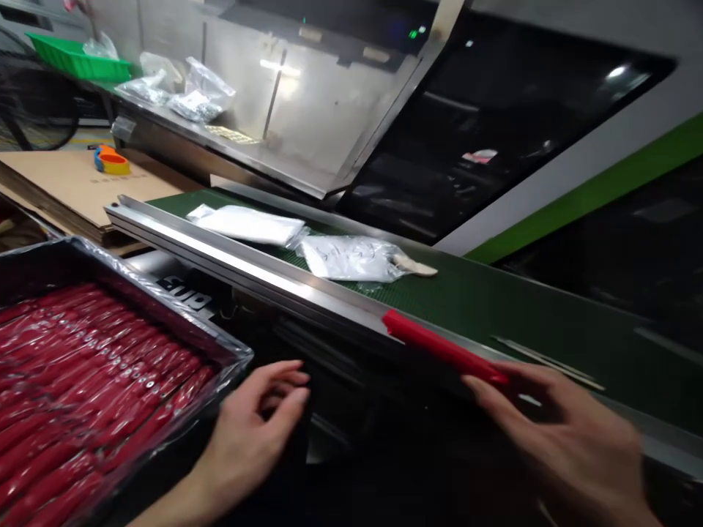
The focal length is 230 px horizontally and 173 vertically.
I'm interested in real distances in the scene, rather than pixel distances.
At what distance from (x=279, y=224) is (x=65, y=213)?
62.9cm

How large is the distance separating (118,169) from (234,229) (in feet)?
2.070

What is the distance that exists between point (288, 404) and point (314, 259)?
0.340 metres

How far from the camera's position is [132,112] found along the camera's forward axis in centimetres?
74.3

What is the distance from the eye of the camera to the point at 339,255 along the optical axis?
0.527 meters

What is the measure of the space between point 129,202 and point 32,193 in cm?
43.3

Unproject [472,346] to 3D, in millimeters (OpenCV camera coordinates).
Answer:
(162, 156, 383)

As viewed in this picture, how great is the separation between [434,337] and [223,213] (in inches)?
20.30

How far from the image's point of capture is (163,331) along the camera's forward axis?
17.32 inches

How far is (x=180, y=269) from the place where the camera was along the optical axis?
1.920 ft

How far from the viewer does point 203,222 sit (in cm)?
44.4

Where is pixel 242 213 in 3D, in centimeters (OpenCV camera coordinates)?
(-26.5, -16.3, 52.3)

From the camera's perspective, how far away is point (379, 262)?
21.11 inches

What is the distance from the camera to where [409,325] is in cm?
25.5

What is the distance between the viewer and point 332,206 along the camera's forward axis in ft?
2.369

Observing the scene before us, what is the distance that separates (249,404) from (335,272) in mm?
323

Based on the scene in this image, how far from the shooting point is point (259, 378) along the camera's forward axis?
0.672ft

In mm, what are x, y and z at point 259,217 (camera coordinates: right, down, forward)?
(-222, -148, 529)
